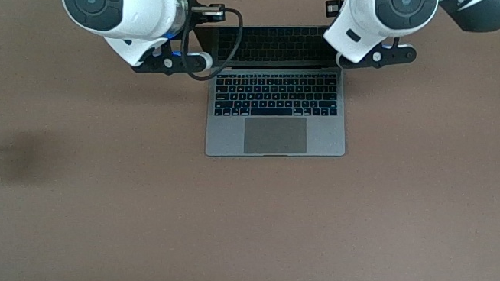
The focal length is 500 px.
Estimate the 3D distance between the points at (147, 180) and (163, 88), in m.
0.217
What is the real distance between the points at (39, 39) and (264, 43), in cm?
53.7
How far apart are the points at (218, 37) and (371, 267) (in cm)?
62.1
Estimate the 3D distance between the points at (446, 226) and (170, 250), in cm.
57.5
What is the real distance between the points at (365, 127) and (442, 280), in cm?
35.7
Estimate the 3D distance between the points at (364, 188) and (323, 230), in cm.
12.8
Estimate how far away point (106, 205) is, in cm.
105.6
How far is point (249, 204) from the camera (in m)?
1.056
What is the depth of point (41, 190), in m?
1.067
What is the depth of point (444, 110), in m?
1.129
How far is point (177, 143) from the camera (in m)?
1.102
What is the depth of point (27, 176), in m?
1.076
